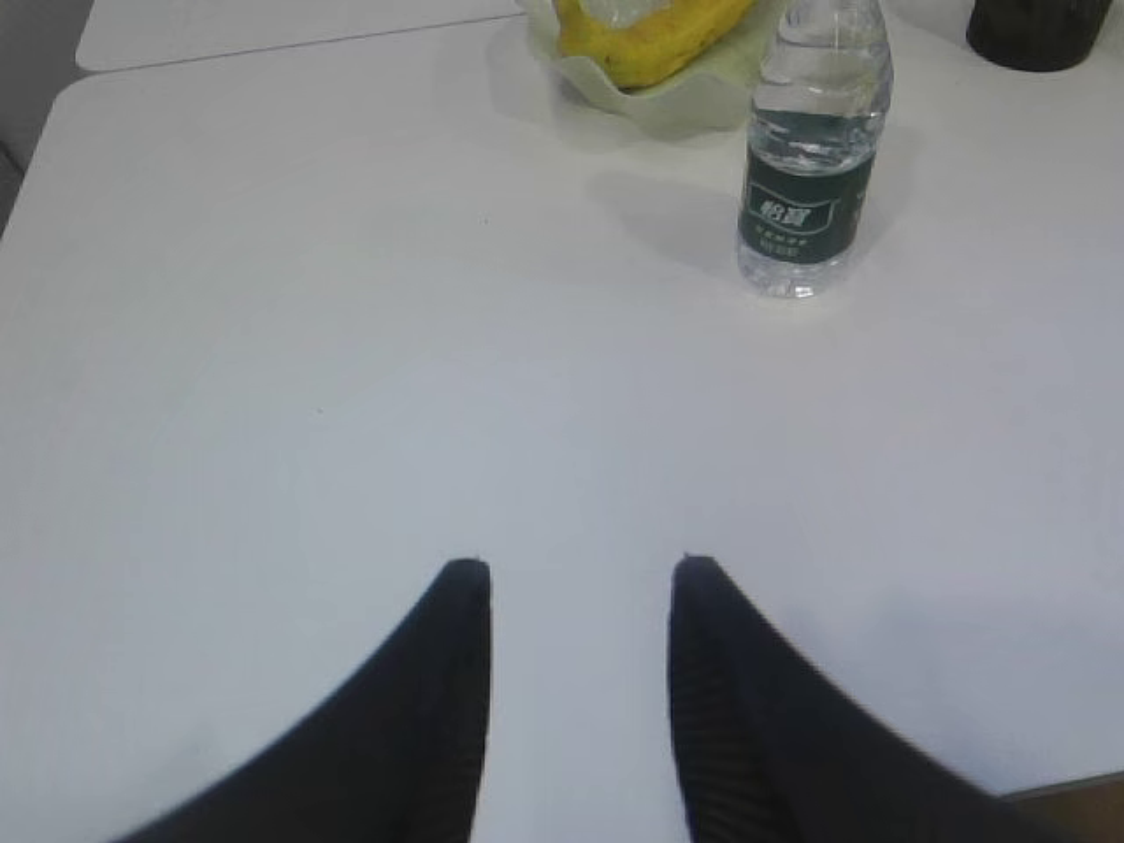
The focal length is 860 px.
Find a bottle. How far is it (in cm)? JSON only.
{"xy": [821, 97], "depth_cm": 36.7}
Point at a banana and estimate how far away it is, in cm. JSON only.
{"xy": [641, 53], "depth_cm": 55.3}
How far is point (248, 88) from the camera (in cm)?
61.7
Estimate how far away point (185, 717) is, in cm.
34.2
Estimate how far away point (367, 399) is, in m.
0.43
